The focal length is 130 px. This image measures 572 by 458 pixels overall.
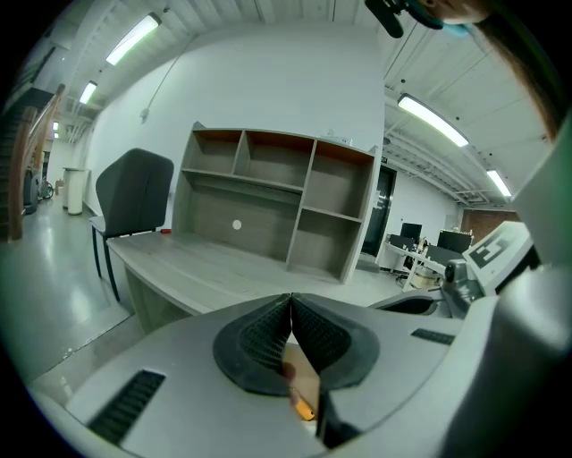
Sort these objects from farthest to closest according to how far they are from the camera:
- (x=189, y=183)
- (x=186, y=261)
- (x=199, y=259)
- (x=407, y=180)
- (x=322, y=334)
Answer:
(x=407, y=180) → (x=189, y=183) → (x=199, y=259) → (x=186, y=261) → (x=322, y=334)

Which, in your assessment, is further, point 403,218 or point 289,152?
point 403,218

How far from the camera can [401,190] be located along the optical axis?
2.910 m

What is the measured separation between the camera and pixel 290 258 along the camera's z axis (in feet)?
2.133

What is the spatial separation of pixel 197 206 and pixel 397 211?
411.8cm

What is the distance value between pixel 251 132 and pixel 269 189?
0.264 meters

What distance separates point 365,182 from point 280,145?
419 millimetres

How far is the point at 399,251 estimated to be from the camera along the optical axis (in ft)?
7.640

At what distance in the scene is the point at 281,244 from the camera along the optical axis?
25.69 inches

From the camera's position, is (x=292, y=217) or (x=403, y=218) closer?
(x=292, y=217)

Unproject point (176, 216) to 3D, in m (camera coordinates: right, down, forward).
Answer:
(-0.572, -0.056, 0.579)

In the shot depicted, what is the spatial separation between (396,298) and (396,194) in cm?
403.5

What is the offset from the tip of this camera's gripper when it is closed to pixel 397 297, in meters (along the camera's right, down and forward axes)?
(0.130, 0.035, 0.022)

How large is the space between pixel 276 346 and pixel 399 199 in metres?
4.203

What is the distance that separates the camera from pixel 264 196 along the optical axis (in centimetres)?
62.3

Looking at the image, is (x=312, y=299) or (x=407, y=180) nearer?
(x=312, y=299)

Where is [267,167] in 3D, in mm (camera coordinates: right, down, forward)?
(-97, -290, 616)

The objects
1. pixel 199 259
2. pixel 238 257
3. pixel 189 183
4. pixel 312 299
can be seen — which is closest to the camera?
pixel 312 299

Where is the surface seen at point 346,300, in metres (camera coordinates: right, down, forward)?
(0.197, 0.245, 0.403)

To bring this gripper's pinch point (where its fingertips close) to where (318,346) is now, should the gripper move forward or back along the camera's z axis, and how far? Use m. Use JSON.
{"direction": "back", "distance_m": 0.041}

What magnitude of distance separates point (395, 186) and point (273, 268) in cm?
395.8

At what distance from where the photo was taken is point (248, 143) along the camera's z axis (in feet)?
1.775

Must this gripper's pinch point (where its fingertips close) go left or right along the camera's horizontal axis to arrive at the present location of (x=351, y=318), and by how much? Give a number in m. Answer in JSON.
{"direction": "right", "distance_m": 0.026}

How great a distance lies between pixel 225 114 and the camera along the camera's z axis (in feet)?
1.973

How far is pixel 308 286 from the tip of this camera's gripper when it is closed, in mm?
381

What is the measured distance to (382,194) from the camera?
305.1 cm

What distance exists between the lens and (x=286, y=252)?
654 mm
